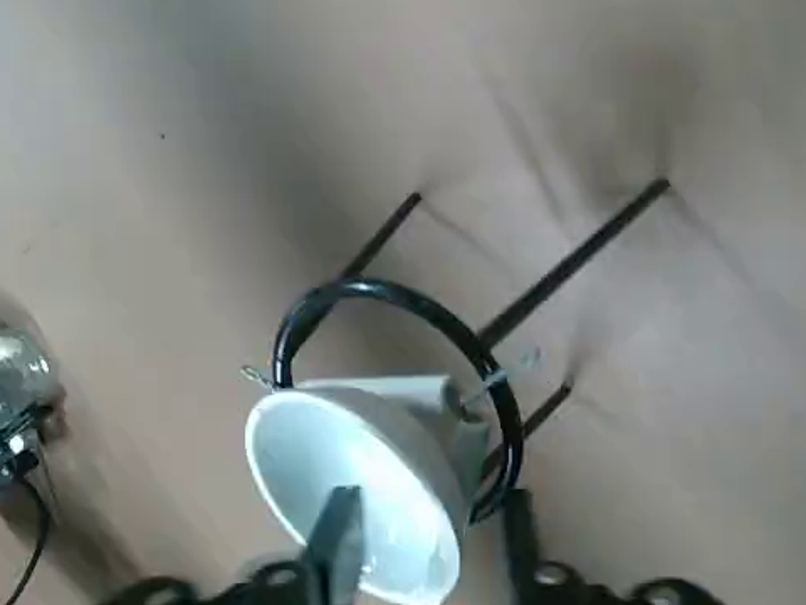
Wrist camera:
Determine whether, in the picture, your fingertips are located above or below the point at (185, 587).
In the picture, the fingertips are above the point at (185, 587).
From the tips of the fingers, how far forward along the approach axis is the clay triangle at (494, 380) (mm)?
Roughly 14 mm ahead of the tips.
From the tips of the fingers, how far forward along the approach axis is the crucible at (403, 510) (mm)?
Roughly 10 mm ahead of the tips.
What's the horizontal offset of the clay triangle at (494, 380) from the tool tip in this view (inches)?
Approximately 0.6 in right.
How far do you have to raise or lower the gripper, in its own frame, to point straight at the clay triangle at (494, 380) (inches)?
Move the gripper 1.2 in up.
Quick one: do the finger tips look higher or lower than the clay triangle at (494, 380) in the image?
In the image, the finger tips appear lower than the clay triangle at (494, 380).
